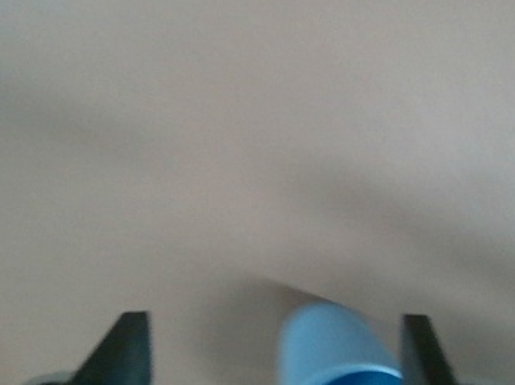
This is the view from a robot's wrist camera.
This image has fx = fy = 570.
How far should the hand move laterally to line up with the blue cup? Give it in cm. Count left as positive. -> -2.7
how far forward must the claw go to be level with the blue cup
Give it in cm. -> 12.2
